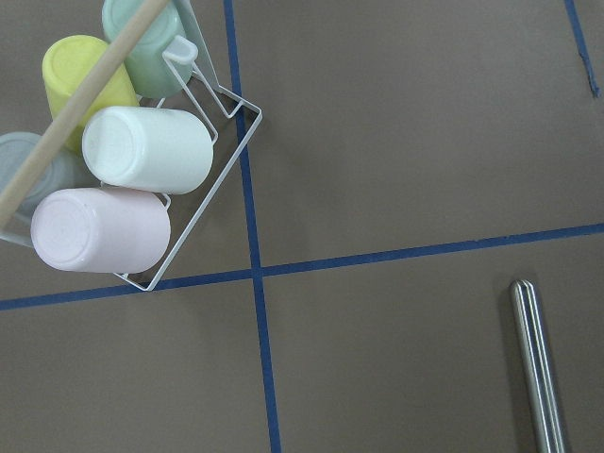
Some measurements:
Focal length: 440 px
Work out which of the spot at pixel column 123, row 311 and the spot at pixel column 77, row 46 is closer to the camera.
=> spot at pixel column 77, row 46
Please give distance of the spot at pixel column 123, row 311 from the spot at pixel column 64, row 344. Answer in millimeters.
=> 66
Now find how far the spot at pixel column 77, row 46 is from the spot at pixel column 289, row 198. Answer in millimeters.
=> 235
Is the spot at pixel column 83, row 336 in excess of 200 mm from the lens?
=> yes
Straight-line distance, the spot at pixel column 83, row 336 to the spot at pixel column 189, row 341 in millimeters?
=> 108
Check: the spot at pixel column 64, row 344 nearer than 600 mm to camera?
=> yes
